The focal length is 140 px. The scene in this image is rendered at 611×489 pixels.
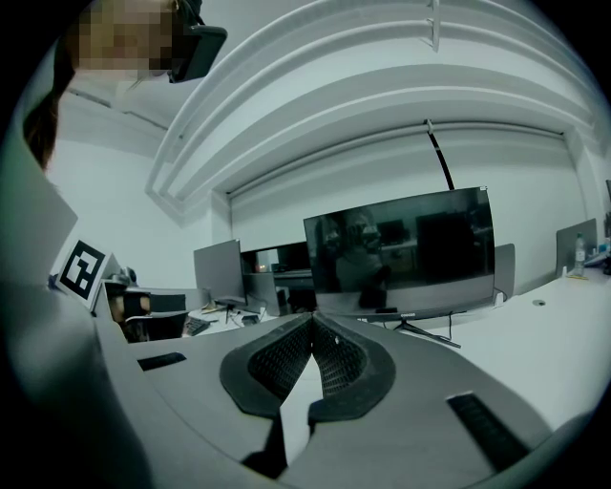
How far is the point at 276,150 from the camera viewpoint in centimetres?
81.9

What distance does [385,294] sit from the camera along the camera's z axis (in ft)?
1.292

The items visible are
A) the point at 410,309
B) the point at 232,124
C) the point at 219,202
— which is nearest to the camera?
the point at 410,309

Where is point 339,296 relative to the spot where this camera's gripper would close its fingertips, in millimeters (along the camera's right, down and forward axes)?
(97, 122, 347)

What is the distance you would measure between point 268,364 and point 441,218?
0.481 m

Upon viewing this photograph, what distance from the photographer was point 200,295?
0.477ft

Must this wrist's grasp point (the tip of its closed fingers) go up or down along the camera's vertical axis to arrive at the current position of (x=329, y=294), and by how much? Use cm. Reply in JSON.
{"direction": "down", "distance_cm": 11.9}

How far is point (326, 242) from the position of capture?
1.516 ft

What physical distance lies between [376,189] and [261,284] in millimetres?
846

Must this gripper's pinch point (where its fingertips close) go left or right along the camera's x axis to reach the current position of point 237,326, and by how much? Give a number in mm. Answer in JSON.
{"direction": "left", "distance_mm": 386}

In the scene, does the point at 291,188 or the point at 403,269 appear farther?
the point at 291,188

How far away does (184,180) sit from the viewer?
3.703 ft

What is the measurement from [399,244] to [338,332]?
380 mm

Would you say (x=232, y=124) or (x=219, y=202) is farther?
(x=219, y=202)

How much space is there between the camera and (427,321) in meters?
0.423

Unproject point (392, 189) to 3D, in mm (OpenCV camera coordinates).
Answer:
(457, -308, 723)

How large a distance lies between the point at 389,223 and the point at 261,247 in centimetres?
97.0

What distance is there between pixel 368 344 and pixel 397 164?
94.4 cm

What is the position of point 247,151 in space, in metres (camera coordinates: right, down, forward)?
(-0.502, -0.721, 0.948)

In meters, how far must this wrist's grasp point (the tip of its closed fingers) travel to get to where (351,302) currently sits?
0.382

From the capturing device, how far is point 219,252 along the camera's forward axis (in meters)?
0.763

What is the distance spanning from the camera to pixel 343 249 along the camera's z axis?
17.32 inches

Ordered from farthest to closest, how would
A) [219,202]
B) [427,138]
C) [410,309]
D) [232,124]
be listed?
[219,202] → [232,124] → [427,138] → [410,309]

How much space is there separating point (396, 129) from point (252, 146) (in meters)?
0.995

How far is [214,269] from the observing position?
0.791 metres

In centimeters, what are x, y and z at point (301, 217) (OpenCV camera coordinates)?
(-7.4, -18.1, 96.1)

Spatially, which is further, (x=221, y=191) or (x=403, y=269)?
(x=221, y=191)
